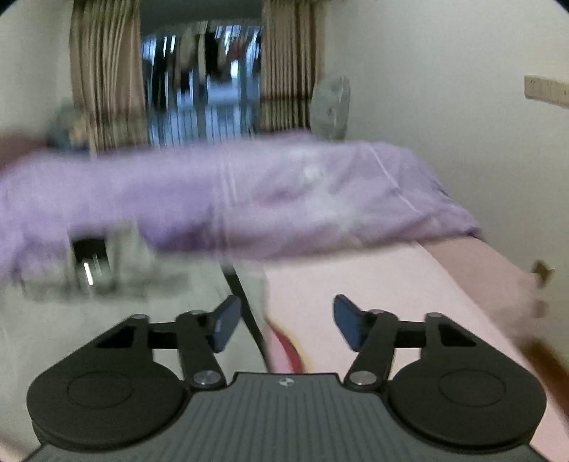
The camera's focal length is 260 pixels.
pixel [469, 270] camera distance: 384 mm
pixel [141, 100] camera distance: 1821 mm
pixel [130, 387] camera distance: 45 mm
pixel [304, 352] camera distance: 276 mm
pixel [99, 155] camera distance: 1803 mm
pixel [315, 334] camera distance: 297 mm
